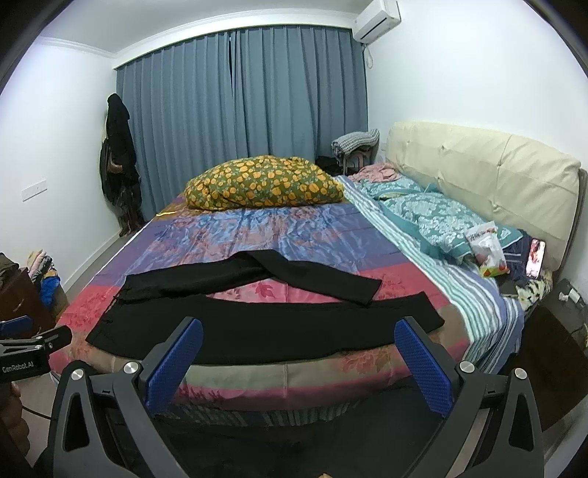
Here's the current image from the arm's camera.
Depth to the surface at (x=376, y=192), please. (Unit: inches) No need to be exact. The depth of the surface at (x=376, y=192) is 54 inches.
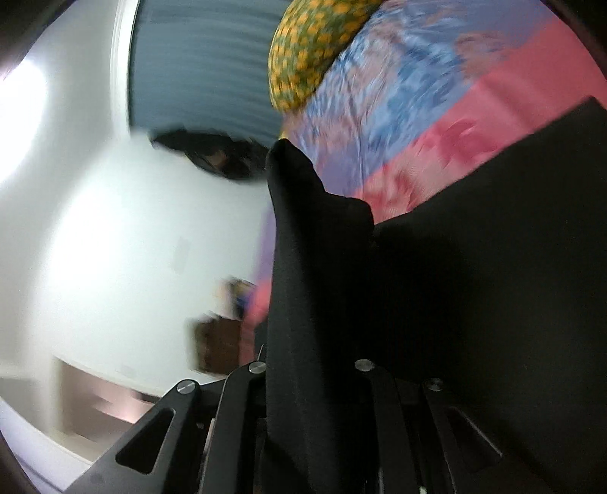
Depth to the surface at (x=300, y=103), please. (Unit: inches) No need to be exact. The depth of the surface at (x=300, y=103) is 32 inches.
